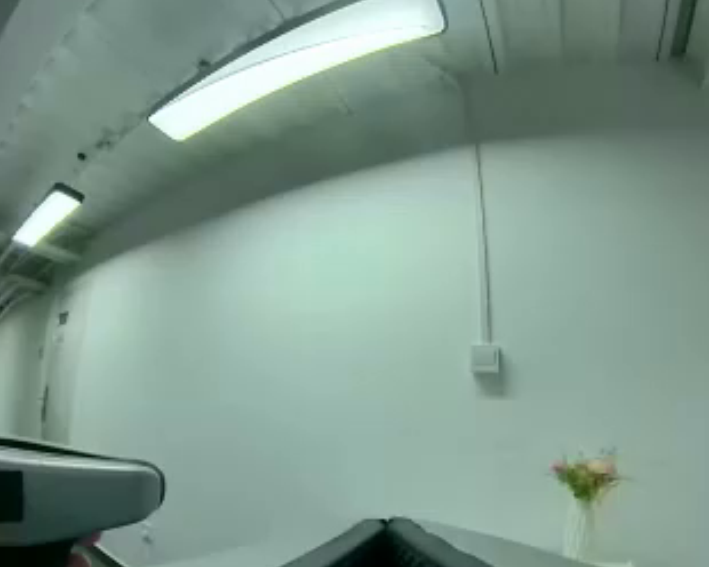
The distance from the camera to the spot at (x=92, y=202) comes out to 2.67 m.
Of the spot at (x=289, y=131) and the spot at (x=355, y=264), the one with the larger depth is the spot at (x=289, y=131).
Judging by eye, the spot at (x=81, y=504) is 0.09 m from the camera.
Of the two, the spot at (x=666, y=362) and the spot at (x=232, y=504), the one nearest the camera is the spot at (x=666, y=362).
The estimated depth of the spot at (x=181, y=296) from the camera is 1.93 m.
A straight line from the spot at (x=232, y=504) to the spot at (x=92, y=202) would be 2.77 m long.
